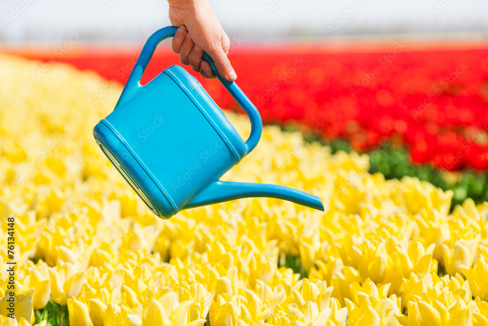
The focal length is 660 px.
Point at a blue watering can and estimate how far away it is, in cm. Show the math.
Location: (181, 141)
Edge pixels: (120, 96), (321, 209)
Apparent size = sqrt((321 - 120)^2 + (209 - 96)^2) = 231 px
True size ≈ 34.9 cm
Distance from the camera = focal length * true size / apparent size = 660 * 34.9 / 231 = 99.7 cm
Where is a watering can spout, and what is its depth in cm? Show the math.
Location: (251, 190)
Edge pixels: (192, 198), (319, 199)
Apparent size = sqrt((319 - 192)^2 + (199 - 198)^2) = 127 px
True size ≈ 19.9 cm
Distance from the camera = focal length * true size / apparent size = 660 * 19.9 / 127 = 103.4 cm
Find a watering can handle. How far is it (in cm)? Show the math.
Location: (226, 83)
Edge pixels: (139, 55), (262, 123)
Apparent size = sqrt((262 - 139)^2 + (123 - 55)^2) = 141 px
True size ≈ 22.0 cm
Distance from the camera = focal length * true size / apparent size = 660 * 22.0 / 141 = 103.0 cm
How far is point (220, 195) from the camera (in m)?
1.025
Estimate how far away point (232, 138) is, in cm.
99.9
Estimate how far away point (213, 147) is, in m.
0.996
